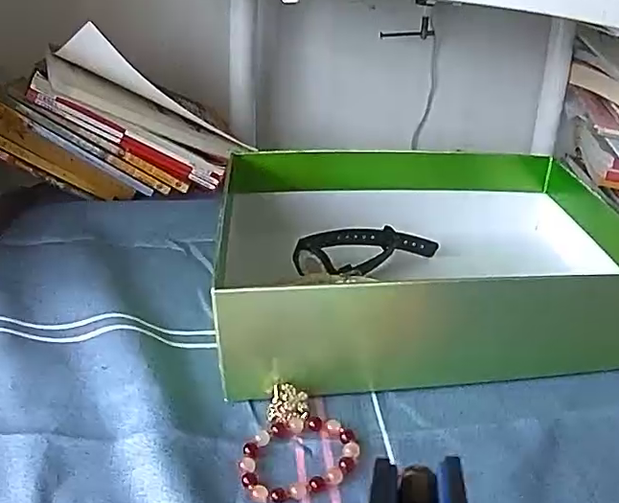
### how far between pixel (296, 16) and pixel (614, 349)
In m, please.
Around 0.496 m, point to point.

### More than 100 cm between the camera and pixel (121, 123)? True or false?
False

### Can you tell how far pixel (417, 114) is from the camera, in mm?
I'd estimate 699 mm.

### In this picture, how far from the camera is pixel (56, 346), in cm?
36.2 cm, roughly.

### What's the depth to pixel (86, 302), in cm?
That's 40.0 cm.

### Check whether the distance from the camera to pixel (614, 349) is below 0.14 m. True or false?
False

